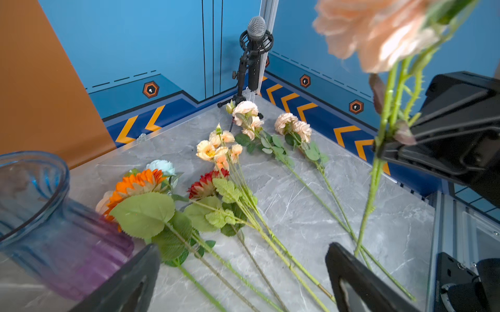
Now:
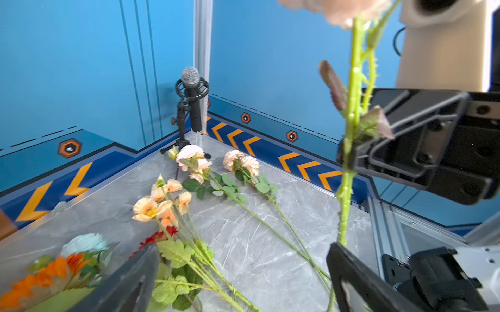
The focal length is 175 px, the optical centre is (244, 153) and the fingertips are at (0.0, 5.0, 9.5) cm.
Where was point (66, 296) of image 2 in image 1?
[153, 195]
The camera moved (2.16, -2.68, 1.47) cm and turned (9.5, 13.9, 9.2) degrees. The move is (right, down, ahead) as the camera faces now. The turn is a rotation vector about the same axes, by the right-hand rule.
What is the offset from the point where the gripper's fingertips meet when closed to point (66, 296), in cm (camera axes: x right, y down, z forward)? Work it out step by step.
Same point in image 1: (153, 195)
Lens distortion: small, but non-square pixels can throw off triangulation
Depth ≈ 20.7 cm
Right of the camera ≈ -21.1 cm
Down from the camera ≈ 16.0 cm
Offset = (right, down, depth) - fingertips = (-21.1, 16.0, 20.7) - (0.0, 5.0, 9.5) = (-21.1, 11.0, 11.2) cm
Is that point where the fingertips would close? no
